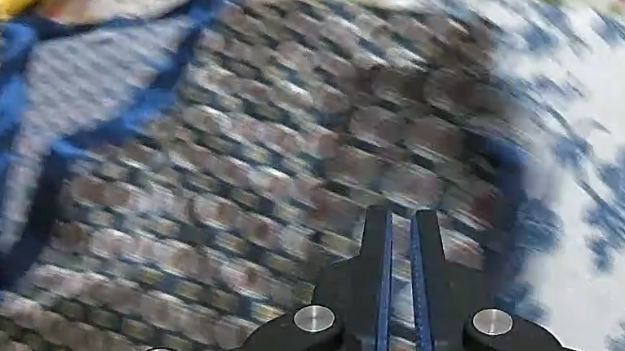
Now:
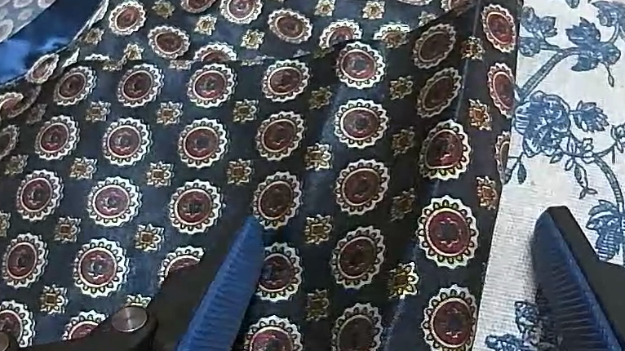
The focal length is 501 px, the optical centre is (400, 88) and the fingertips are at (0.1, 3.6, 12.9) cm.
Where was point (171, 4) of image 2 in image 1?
[247, 66]
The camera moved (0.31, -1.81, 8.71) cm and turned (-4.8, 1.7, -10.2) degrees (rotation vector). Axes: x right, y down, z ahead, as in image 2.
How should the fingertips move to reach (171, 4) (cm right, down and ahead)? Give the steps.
Same point in image 1: (247, 66)
Lens distortion: too large to triangulate
Depth ≈ 15.3 cm
Right of the camera ≈ -7.6 cm
Down from the camera ≈ -2.8 cm
Offset = (right, down, depth) - fingertips = (-7.6, -2.8, 15.3) - (0.1, 3.6, 12.9) = (-7.7, -6.4, 2.4) cm
Between the fingers? no
